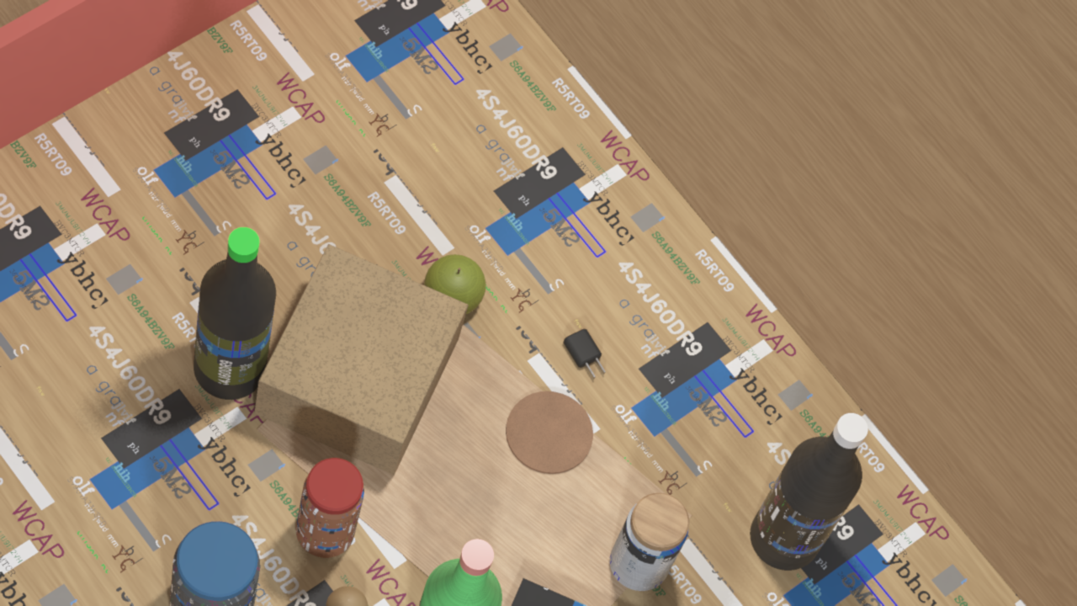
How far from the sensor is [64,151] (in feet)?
10.34

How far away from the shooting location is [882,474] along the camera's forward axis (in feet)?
10.25

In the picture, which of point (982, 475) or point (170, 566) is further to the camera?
point (982, 475)

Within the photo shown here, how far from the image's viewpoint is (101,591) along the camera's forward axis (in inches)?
116.05

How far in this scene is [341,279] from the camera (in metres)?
3.03

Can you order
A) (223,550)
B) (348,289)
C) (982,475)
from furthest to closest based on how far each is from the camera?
(982,475), (348,289), (223,550)

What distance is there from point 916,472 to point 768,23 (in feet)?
2.44

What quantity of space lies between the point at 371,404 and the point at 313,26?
50.6 centimetres

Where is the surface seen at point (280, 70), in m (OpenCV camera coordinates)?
(-0.286, -0.258, 3.230)

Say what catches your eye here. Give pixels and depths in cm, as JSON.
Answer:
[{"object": "box", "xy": [360, 358], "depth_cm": 299.8}, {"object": "jar", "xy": [215, 567], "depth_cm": 283.3}]

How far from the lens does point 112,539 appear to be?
9.752ft

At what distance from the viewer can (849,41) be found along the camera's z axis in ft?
14.46

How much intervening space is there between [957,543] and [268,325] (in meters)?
0.77

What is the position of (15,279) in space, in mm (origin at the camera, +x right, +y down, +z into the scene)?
(-552, -24, 3079)

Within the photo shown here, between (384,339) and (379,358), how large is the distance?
0.071 ft

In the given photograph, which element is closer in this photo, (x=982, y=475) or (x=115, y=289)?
(x=115, y=289)

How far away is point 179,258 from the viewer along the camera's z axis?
3.12m

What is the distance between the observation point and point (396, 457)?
3001 millimetres
